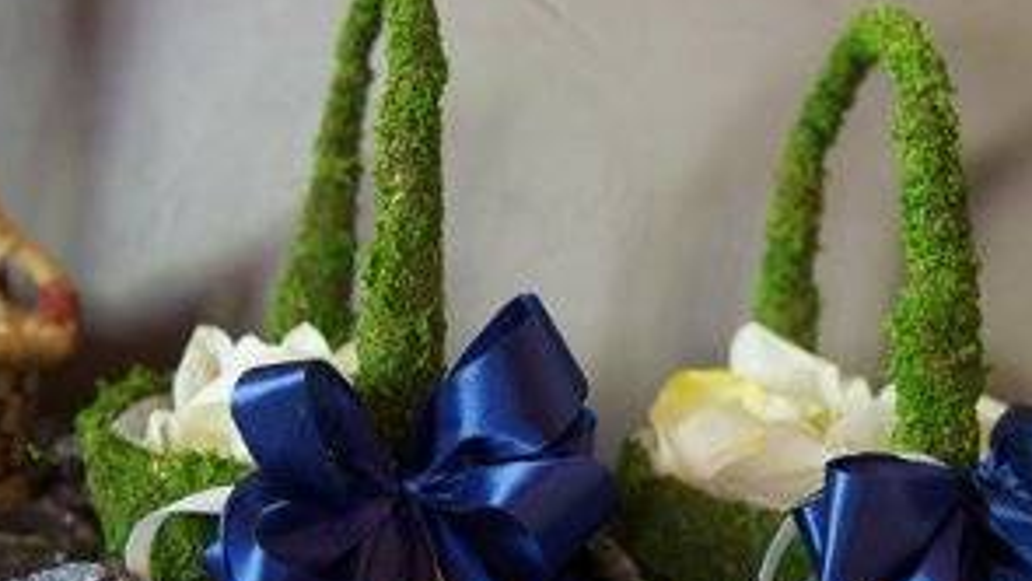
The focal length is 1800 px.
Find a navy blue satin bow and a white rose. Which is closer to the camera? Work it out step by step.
Navy blue satin bow: at (495, 561), depth ≈ 51.3 cm
White rose: at (771, 421), depth ≈ 56.9 cm
Depths: 51.3 < 56.9
Answer: navy blue satin bow
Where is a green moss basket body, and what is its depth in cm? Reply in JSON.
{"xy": [148, 484], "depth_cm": 53.0}
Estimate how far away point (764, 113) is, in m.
0.728
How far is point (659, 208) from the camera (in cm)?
73.5
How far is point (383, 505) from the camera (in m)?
0.506
